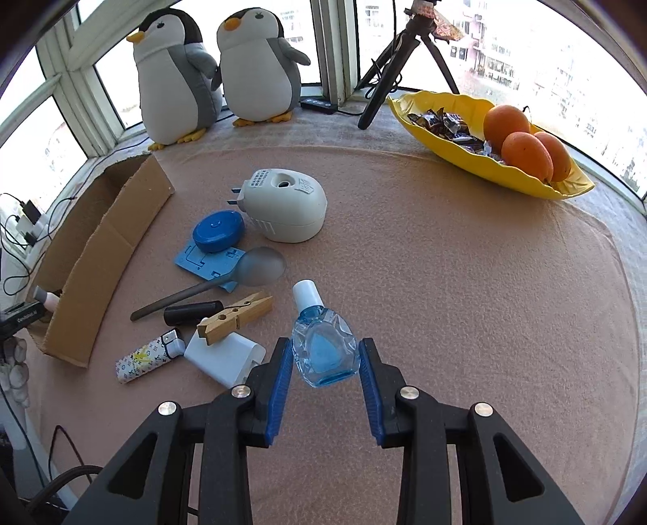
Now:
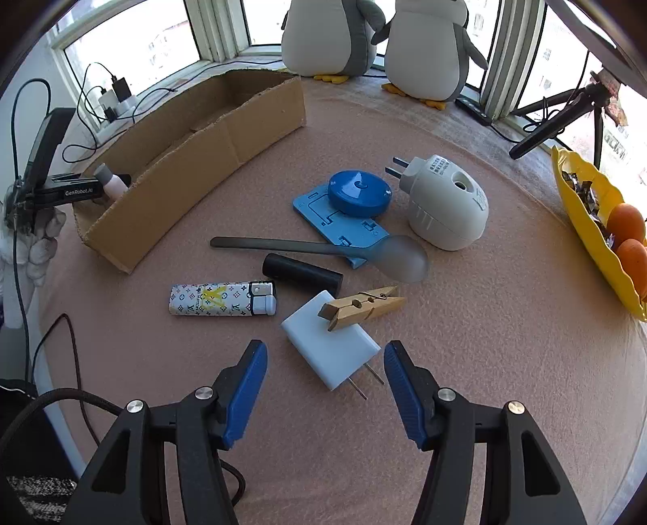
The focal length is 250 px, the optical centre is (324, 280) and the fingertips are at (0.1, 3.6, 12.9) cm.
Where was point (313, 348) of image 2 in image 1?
[208, 364]
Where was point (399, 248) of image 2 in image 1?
[254, 259]
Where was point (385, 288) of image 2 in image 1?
[250, 296]
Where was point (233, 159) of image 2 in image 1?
[126, 246]
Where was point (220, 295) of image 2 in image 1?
[146, 354]
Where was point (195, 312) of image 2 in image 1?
[136, 374]
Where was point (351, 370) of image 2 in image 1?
[239, 369]
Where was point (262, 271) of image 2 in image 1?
[166, 323]
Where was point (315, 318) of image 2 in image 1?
[202, 341]
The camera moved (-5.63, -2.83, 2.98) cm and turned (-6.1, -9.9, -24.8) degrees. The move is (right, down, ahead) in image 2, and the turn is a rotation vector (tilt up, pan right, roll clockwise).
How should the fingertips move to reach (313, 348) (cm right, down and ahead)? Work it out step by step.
In image 1: (208, 364)
Lens distortion: too large to triangulate
Depth by eye ≈ 12.8 cm
Right of the camera = (x - centre x) × depth / focal length = (313 - 324) × 12.8 / 250 = -0.6 cm
Down from the camera = (y - centre y) × depth / focal length = (348 - 280) × 12.8 / 250 = 3.5 cm
Offset = (right, down, depth) - fingertips = (-0.6, 3.5, 12.8) - (0.1, 3.6, 12.9) = (-0.7, -0.1, -0.1) cm
Would closing now pinch that exact spot? yes
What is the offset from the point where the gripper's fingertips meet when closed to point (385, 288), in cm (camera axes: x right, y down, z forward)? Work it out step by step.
In image 1: (250, 296)
Lens distortion: small
Corrected for the turn = (250, 296) rotated by (6.1, 9.9, 24.8) degrees = (299, 248)
Shift in x = 299 - 385 = -86 px
Pixels from centre = 299 - 324 = -25 px
Depth = (focal length × move right - pixels from centre × move ahead) / shift = (250 × (-5.63) - (-25) × 2.98) / (-86) = (-1407.5 - (-74.5)) / (-86) = -1333 / (-86) = 15.5 cm
Right of the camera = (x - centre x) × depth / focal length = (385 - 324) × 15.5 / 250 = 3.8 cm
Down from the camera = (y - centre y) × depth / focal length = (288 - 280) × 15.5 / 250 = 0.5 cm
Offset = (right, down, depth) - fingertips = (3.8, 0.5, 15.5) - (0.1, 3.6, 12.9) = (3.7, -3.1, 2.6) cm
Would closing now pinch that exact spot? no
